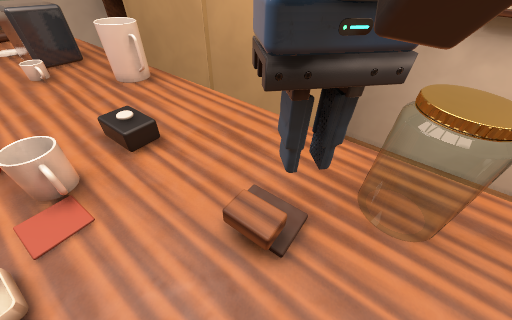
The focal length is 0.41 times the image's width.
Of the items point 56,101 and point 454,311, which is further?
point 56,101

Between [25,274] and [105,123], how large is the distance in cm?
34.4

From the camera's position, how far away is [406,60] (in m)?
0.136

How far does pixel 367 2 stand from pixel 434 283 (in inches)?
16.96

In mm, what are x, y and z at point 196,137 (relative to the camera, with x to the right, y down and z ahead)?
(-167, -63, 619)

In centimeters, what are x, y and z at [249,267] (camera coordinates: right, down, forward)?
(-1.1, 17.5, 35.9)

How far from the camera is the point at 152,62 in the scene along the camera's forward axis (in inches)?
89.94

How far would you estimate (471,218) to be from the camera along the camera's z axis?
44.8 cm

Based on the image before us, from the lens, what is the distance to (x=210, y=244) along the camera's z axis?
0.386 metres

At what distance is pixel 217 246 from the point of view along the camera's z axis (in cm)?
38.4

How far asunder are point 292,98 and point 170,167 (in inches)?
17.47

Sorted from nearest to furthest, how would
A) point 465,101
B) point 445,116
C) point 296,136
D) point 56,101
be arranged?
point 296,136, point 445,116, point 465,101, point 56,101

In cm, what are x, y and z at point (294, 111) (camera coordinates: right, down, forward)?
(2.7, -3.5, 15.8)

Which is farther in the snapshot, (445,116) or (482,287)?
(482,287)

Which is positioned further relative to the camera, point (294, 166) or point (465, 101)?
point (465, 101)

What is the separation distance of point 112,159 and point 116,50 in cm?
48.6

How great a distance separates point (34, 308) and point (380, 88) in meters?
2.270

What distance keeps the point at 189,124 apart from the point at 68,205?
0.349m

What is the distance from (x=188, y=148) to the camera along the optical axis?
1.908 ft

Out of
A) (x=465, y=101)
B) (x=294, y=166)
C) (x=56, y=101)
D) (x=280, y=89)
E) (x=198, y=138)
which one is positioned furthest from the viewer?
(x=56, y=101)

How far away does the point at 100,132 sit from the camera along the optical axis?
62.0 centimetres

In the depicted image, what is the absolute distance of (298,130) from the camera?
170 mm

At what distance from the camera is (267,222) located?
342mm
